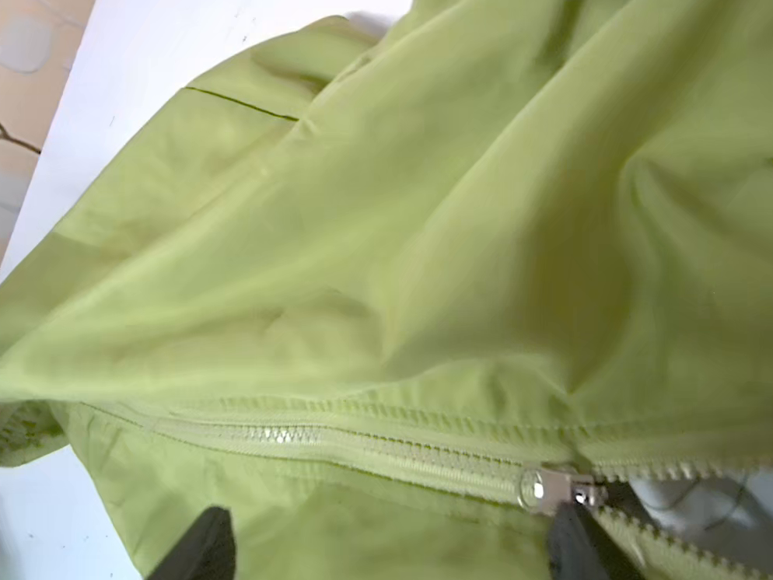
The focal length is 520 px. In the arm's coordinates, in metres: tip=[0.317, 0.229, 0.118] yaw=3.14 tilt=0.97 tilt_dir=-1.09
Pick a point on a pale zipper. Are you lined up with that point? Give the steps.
Pale zipper: at (511, 481)
Going straight down, the gripper lands at: (522, 503)
Gap right in the image ≈ -0.002 m
Gap up in the image ≈ 0.005 m
Image right, in the arm's axes = (cos(yaw), sin(yaw)) = (cos(3.14), sin(3.14)) = (-1.000, 0.002)
Image up, in the arm's axes = (-sin(yaw), cos(yaw)) = (-0.002, -1.000)
Move = gap right * image right + gap up * image up = -0.002 * (-1.000, 0.002) + 0.005 * (-0.002, -1.000) = (0.002, -0.005) m
Goal = tip + move = (0.317, 0.229) + (0.002, -0.005) = (0.319, 0.224) m
Distance to move = sqrt(0.002^2 + (-0.005)^2) = 0.005 m
Lined up (within 0.02 m)? 0.005 < 0.02, so yes
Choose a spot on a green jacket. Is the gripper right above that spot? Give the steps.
Green jacket: at (708, 106)
Going straight down, the gripper lands at: (522, 503)
Gap right in the image ≈ 0.064 m
Gap up in the image ≈ 0.087 m
Image right, in the arm's axes = (cos(yaw), sin(yaw)) = (cos(3.14), sin(3.14)) = (-1.000, 0.002)
Image up, in the arm's axes = (-sin(yaw), cos(yaw)) = (-0.002, -1.000)
Move = gap right * image right + gap up * image up = 0.064 * (-1.000, 0.002) + 0.087 * (-0.002, -1.000) = (-0.064, -0.087) m
Goal = tip + move = (0.317, 0.229) + (-0.064, -0.087) = (0.253, 0.142) m
Distance to move = sqrt((-0.064)^2 + (-0.087)^2) = 0.108 m
Lined up (within 0.02 m)? 0.108 >= 0.02, so no
